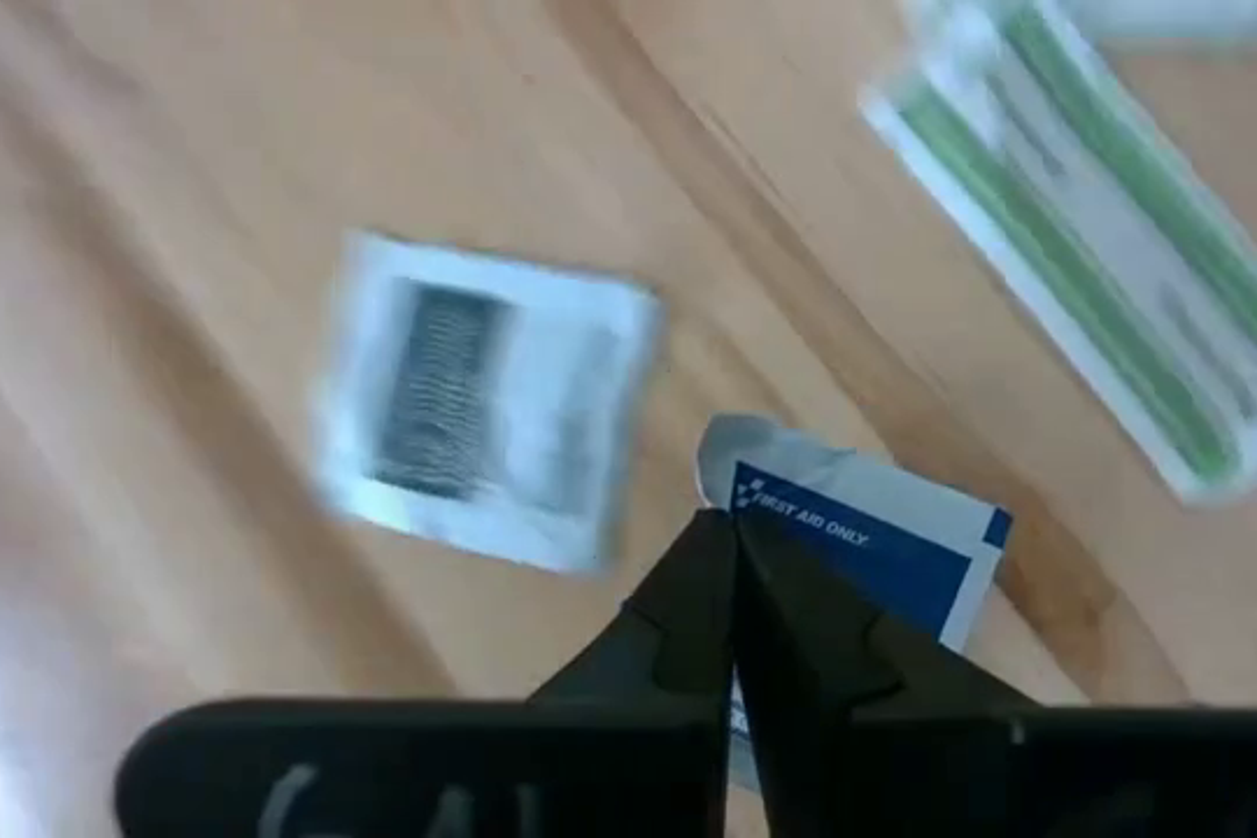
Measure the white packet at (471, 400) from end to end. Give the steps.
Actual span ≈ 5.7 cm
Edge pixels: (329, 371), (630, 433)
Apparent span = √((630 - 329)² + (433 - 371)²) = 307 px
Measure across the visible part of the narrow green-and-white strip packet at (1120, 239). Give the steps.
Actual span ≈ 3.5 cm
Edge pixels: (1034, 315), (1192, 177)
Apparent span = √((1192 - 1034)² + (315 - 177)²) = 210 px
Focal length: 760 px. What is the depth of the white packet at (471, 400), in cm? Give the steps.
Depth = focal length · actual span / apparent span = 760 · 5.7 / 307 = 14.1 cm
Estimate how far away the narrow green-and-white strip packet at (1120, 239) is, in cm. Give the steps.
Depth = focal length · actual span / apparent span = 760 · 3.5 / 210 = 12.7 cm
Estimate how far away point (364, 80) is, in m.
0.14
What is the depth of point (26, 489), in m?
0.14
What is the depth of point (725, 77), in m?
0.13
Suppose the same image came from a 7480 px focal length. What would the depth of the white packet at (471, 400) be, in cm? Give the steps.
Depth = focal length · actual span / apparent span = 7480 · 5.7 / 307 = 138.9 cm
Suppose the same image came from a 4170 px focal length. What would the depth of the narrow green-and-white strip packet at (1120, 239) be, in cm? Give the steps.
Depth = focal length · actual span / apparent span = 4170 · 3.5 / 210 = 69.5 cm
